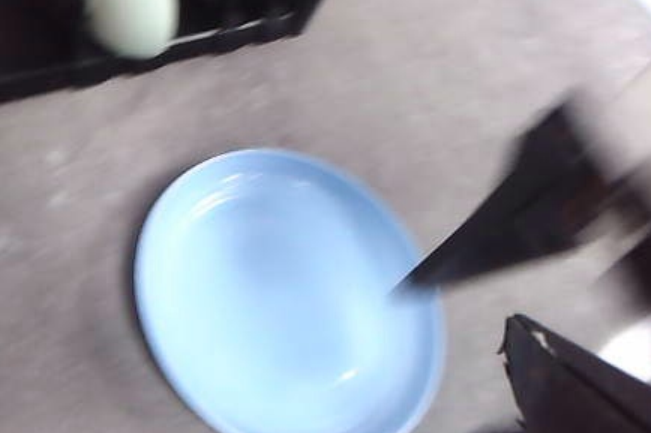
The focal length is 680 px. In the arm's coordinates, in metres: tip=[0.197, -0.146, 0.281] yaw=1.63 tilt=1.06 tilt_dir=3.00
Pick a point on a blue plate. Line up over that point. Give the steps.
Blue plate: at (270, 256)
Going straight down, the gripper lands: below the image
Gap right in the image ≈ 0.102 m
Gap up in the image ≈ 0.180 m
Image right, in the arm's axes = (cos(yaw), sin(yaw)) = (cos(1.63), sin(1.63)) = (-0.059, 0.998)
Image up, in the arm's axes = (-sin(yaw), cos(yaw)) = (-0.998, -0.059)
Move = gap right * image right + gap up * image up = 0.102 * (-0.059, 0.998) + 0.180 * (-0.998, -0.059) = (-0.186, 0.091) m
Goal = tip + move = (0.197, -0.146) + (-0.186, 0.091) = (0.011, -0.055) m
Length of the move = sqrt((-0.186)^2 + 0.091^2) = 0.207 m
Lined up already (within 0.02 m)? 0.207 >= 0.02, so no
